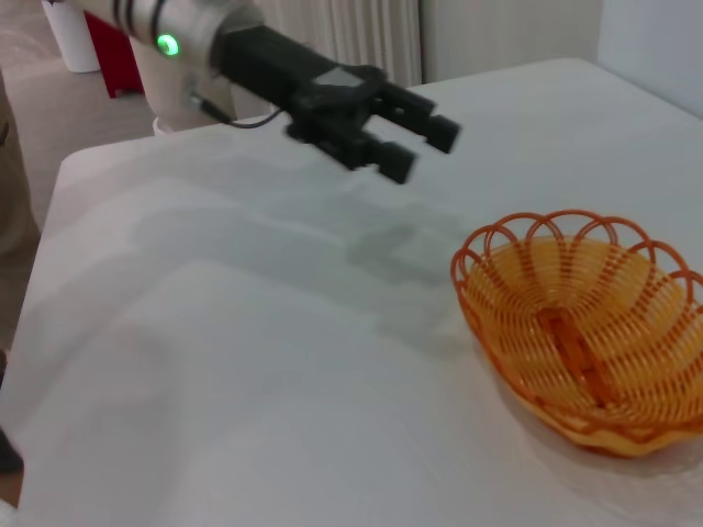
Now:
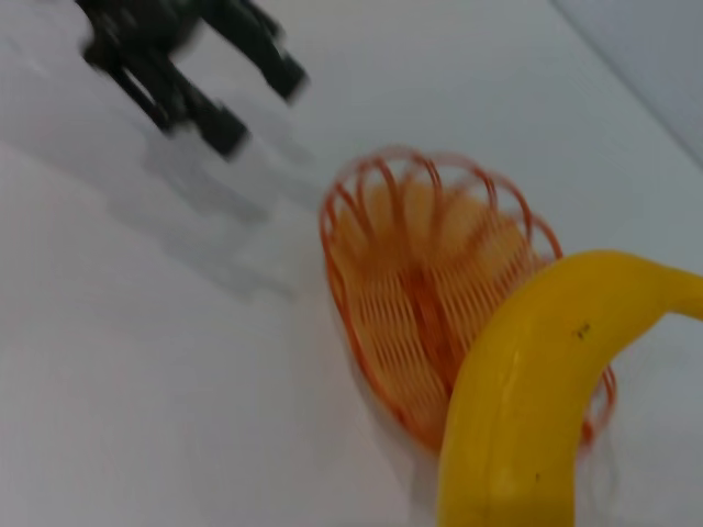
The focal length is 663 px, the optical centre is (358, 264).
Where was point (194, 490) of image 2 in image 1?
[371, 498]
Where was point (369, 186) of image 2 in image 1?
[495, 247]
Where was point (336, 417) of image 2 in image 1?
[492, 436]
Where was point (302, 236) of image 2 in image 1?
[445, 303]
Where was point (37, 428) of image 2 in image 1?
[243, 461]
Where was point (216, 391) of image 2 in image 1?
[383, 423]
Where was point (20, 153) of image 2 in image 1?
[220, 278]
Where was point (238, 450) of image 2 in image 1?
[406, 467]
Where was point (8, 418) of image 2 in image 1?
[220, 456]
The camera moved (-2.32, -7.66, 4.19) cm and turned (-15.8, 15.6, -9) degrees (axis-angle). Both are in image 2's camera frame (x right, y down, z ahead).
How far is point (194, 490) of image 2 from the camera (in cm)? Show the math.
Match in image 1: (371, 498)
Lens distortion: small
With the camera's turn undone = (371, 498) rotated by (15.8, -15.6, 9) degrees = (168, 296)
Disparity in y = 296 - 490 = -194 px
Pixels from centre = 296 - 264 = 32 px
Depth = (focal length * move down - pixels from centre * move ahead) / disparity = (663 * (-7.66) - 32 * 4.19) / (-194) = (-5078.58 - 134.08) / (-194) = -5212.66 / (-194) = 26.9 cm
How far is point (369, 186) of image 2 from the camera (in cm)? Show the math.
Match in image 1: (495, 247)
Lens distortion: small
With the camera's turn undone = (495, 247) rotated by (15.8, -15.6, 9) degrees = (330, 68)
Disparity in y = 68 - 186 = -118 px
Pixels from centre = 68 - 264 = -196 px
Depth = (focal length * move down - pixels from centre * move ahead) / disparity = (663 * (-7.66) - (-196) * 4.19) / (-118) = (-5078.58 - (-821.24)) / (-118) = -4257.34 / (-118) = 36.1 cm
